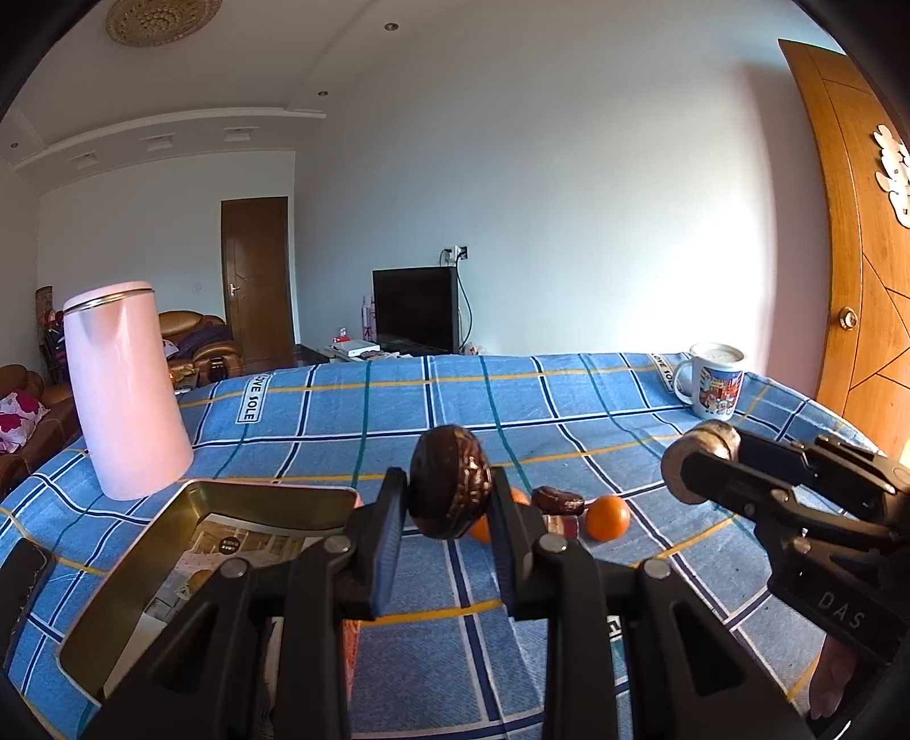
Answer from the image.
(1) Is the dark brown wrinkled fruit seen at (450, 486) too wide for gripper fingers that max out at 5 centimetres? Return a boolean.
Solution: False
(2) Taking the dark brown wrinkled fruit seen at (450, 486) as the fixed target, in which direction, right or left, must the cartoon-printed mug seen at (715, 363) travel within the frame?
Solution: Left
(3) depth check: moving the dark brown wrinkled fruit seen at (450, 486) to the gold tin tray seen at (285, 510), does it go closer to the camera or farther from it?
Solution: Farther
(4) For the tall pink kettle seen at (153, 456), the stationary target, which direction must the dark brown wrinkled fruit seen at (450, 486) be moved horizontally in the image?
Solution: Left
